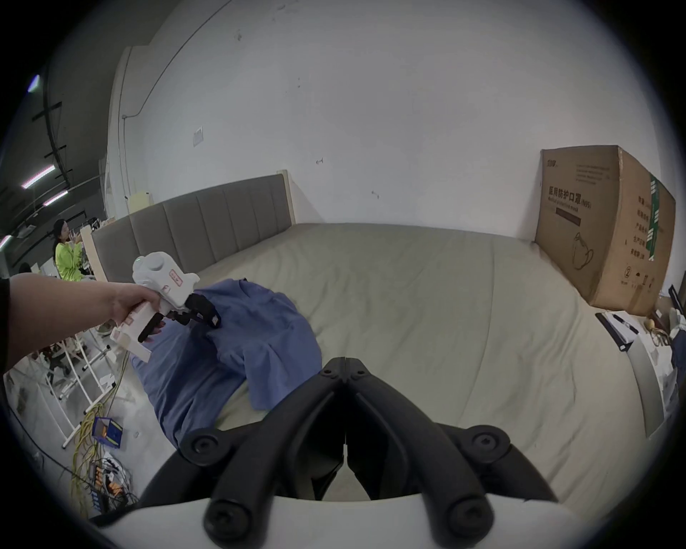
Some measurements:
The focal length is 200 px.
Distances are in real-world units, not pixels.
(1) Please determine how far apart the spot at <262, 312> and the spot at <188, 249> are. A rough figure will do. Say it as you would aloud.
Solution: twenty-three inches
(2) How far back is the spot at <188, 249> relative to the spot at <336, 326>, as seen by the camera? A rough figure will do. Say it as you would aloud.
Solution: twelve inches
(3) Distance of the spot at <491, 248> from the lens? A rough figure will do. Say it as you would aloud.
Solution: twenty-seven inches
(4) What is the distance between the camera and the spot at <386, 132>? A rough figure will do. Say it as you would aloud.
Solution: thirty-four inches
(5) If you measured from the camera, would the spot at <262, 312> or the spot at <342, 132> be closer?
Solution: the spot at <262, 312>
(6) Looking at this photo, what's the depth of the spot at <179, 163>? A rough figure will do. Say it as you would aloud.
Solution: sixty-seven inches
